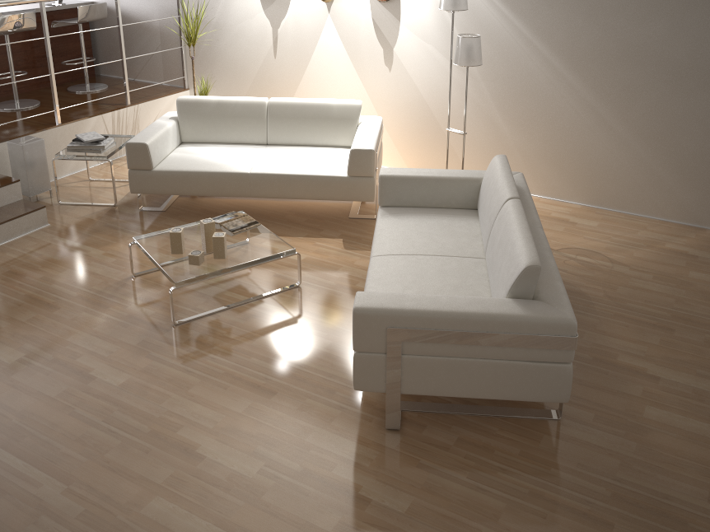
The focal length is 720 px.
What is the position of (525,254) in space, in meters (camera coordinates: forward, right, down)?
(3.05, 0.71, -0.05)

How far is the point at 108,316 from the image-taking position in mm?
4044

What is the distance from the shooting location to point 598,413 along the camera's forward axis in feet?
10.8

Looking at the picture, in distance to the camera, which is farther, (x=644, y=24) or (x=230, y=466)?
(x=644, y=24)

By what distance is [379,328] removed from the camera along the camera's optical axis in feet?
9.82

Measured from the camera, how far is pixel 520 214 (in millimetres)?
3414

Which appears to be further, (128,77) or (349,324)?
(128,77)

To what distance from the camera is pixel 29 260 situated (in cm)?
465

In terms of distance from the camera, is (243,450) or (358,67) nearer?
(243,450)

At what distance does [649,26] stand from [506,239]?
2408mm

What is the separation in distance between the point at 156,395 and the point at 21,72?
189 inches

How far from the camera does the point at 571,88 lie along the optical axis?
5141 mm

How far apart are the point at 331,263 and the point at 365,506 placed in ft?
6.52

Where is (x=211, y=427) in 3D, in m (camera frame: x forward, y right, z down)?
(3.24, -0.62, 0.68)

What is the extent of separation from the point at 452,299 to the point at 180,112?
3.34 metres

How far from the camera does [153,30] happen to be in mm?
6995

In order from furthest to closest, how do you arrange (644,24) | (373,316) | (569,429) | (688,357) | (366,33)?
(366,33) → (644,24) → (688,357) → (569,429) → (373,316)

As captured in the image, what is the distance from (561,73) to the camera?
5130 millimetres

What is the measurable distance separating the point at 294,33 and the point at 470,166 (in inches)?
77.2

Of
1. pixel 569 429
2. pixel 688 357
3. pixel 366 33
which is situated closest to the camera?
pixel 569 429

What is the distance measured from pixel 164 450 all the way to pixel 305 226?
231 cm

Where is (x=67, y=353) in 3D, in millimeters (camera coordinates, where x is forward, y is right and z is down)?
(3728, -1441, 433)

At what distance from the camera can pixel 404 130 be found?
599 cm
